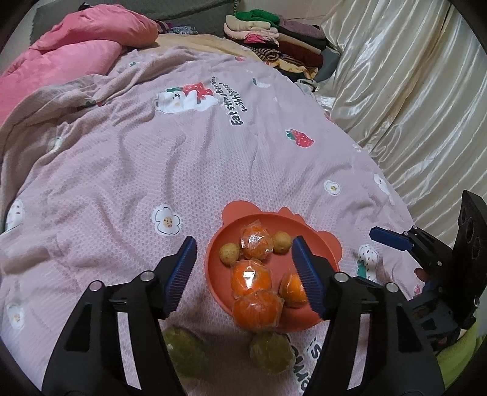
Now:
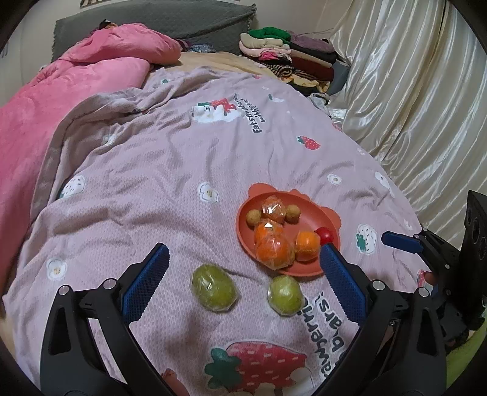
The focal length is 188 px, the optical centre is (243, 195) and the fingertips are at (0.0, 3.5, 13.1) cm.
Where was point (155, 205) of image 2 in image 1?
[96, 247]
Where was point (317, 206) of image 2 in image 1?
[312, 230]
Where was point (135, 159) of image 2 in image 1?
[78, 172]
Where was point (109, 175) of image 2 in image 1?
[47, 199]
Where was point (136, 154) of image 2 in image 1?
[80, 164]
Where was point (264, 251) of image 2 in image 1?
[244, 319]
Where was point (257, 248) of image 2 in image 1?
[235, 306]
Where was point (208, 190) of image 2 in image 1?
[166, 218]
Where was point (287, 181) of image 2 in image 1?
[274, 194]
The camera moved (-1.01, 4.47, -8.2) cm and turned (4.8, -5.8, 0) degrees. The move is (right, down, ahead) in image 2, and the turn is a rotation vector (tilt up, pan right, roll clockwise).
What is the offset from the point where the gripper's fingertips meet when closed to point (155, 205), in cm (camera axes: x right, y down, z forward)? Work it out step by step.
In image 1: (96, 247)
Lens distortion: too large to triangulate
Depth by eye ≈ 21.8 cm
Right of the camera ≈ -11.0 cm
Down from the camera ≈ 1.3 cm
From the fingertips = (right, down, depth) − fingertips = (-11.0, 1.3, 21.8) − (0.0, 3.5, 13.1) = (-11.0, -2.2, 8.7) cm
Would the fingertips close on that exact spot? no
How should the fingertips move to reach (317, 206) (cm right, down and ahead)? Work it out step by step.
In image 1: (312, 230)
Lens distortion: small
With the camera's turn undone = (312, 230) rotated by (-4.8, 5.8, 0) degrees = (336, 249)
Parallax in y = 249 − 206 = 43 px
Pixels from centre = 249 − 195 = 54 px
Depth = (focal length × move down − pixels from centre × move ahead) ÷ parallax = (188 × 4.47 − 54 × (-8.2)) ÷ 43 = (840.36 − (-442.8)) ÷ 43 = 1283.16 ÷ 43 = 29.8 cm
Right of the camera ≈ 12.3 cm
Down from the camera ≈ 1.9 cm
From the fingertips = (right, down, depth) − fingertips = (12.3, 1.9, 29.8) − (0.0, 3.5, 13.1) = (12.3, -1.6, 16.7) cm
Would the fingertips close on that exact spot? no
